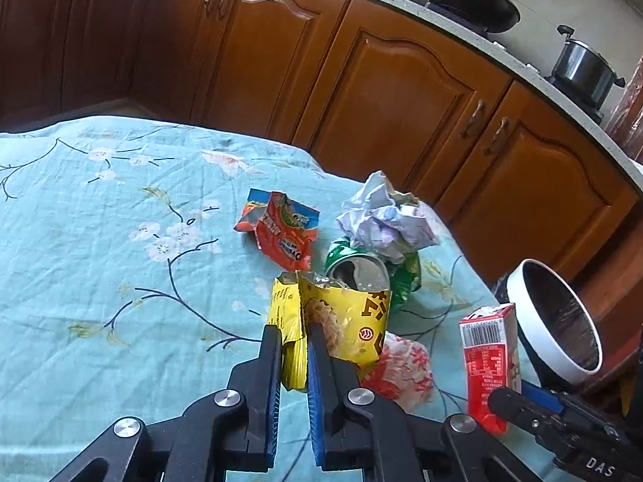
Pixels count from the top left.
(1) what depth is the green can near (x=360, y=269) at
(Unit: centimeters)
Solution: 24.4 cm
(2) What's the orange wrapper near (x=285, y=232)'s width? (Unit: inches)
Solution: 2.6 in
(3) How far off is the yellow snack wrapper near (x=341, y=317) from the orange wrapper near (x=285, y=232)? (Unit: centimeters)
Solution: 15.4 cm
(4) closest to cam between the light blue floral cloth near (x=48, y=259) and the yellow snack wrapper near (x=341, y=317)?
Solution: The yellow snack wrapper
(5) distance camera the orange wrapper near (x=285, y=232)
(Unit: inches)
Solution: 10.7 in
